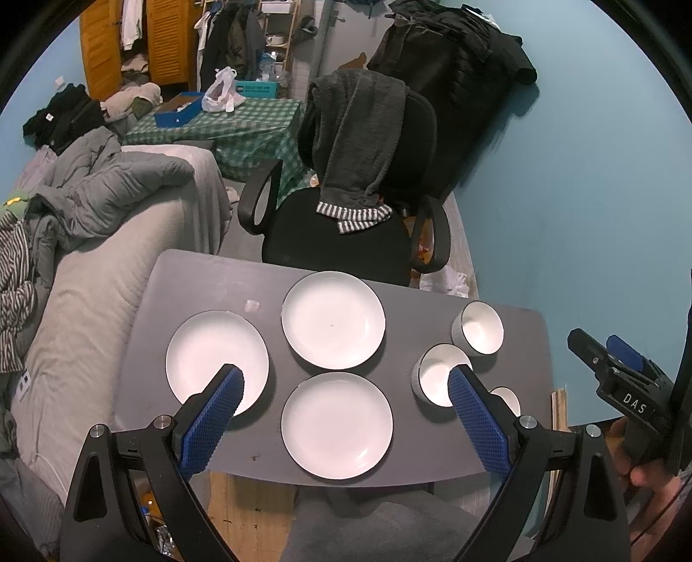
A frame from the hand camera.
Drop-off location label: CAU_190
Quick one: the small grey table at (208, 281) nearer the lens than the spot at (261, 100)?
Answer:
Yes.
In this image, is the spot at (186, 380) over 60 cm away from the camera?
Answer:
No.
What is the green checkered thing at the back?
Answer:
It is a tablecloth covering a table.
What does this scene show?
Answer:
A grey table holds white plates and cups, with black gripper arms with blue pads reaching over it. Behind it is a black office chair with a grey cloth over its back. A bed with rumpled bedding is on the left, and clothes hang at the back of the room.
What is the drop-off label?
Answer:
CAU_190
